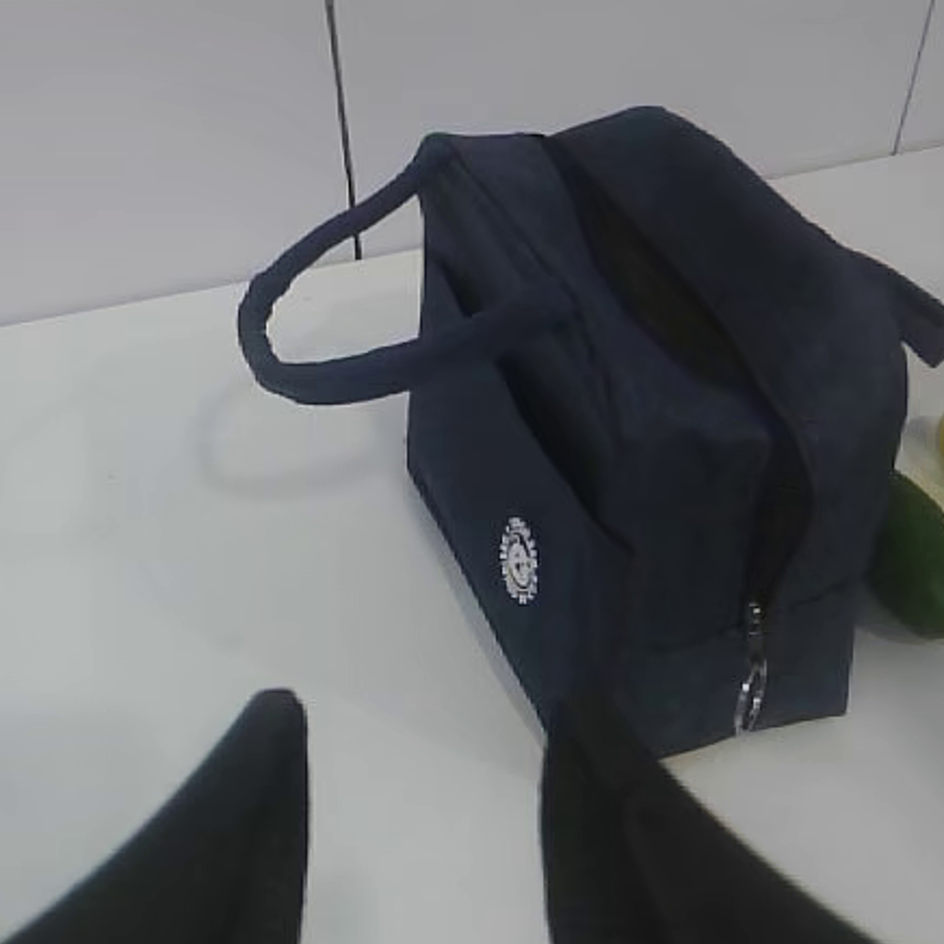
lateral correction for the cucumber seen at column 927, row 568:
Right
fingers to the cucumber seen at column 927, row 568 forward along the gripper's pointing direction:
12.8 in
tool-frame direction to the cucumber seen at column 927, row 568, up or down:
Down
